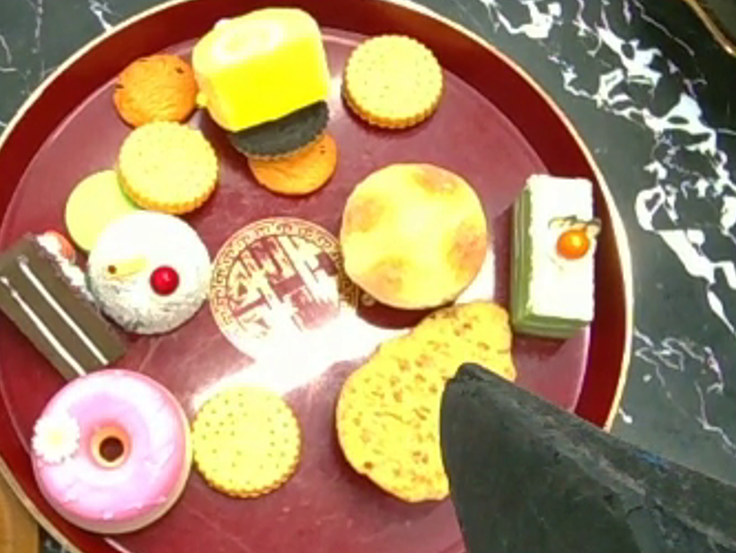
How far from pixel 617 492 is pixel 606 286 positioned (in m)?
0.364

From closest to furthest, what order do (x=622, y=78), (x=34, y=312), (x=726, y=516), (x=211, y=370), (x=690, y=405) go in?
(x=726, y=516) → (x=34, y=312) → (x=211, y=370) → (x=690, y=405) → (x=622, y=78)

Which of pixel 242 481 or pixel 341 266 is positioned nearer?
pixel 242 481

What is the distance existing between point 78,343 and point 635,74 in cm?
30.4

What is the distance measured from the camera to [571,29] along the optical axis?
0.511 meters

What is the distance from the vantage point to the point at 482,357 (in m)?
0.436

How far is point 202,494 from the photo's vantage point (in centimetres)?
41.9

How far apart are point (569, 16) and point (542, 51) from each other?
2.5 centimetres

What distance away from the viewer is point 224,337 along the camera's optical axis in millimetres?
441

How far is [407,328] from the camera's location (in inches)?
17.79

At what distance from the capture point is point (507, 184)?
0.478 m

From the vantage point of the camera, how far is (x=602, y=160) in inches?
19.39

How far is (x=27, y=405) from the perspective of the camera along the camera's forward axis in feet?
1.373

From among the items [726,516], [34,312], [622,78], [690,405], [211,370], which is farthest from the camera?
[622,78]

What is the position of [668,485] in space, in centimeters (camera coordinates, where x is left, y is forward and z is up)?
(-2.9, 10.2, -2.1)

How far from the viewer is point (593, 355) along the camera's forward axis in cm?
45.4

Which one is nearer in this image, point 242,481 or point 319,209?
point 242,481

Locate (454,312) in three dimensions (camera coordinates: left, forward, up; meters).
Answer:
(-0.036, 0.445, -0.016)

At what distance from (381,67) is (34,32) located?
0.181 metres

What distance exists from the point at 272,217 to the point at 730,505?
0.374 meters

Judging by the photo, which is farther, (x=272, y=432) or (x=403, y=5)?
(x=403, y=5)

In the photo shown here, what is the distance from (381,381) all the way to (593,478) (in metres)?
0.320

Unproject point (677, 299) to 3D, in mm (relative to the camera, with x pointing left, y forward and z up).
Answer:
(-138, 477, -10)
